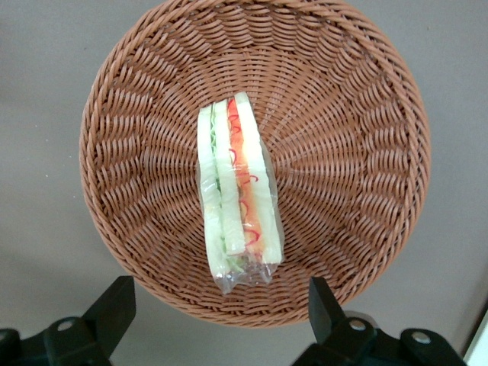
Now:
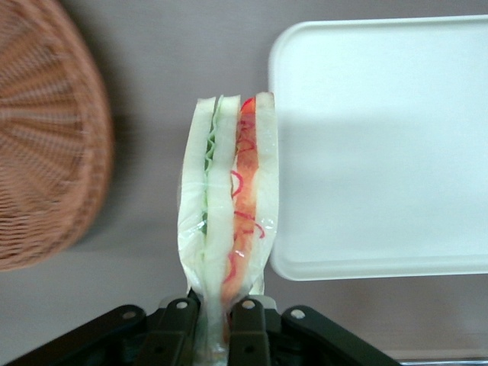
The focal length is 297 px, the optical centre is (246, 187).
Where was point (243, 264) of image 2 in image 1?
moved
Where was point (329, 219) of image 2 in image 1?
out of view
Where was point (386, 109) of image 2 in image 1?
out of view
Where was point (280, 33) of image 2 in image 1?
out of view
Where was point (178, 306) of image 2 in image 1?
on the gripper
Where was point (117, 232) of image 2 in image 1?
hidden
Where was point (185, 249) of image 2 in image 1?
moved
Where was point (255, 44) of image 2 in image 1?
out of view
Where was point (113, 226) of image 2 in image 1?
hidden
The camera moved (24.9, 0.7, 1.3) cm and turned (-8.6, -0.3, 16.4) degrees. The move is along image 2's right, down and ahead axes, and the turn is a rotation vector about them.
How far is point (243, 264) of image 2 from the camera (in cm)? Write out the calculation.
In image 1: it moved, so can't triangulate
Estimated depth ≈ 13.1 cm
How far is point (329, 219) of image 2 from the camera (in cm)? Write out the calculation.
In image 1: out of view, so can't triangulate
Estimated depth ≈ 32.5 cm
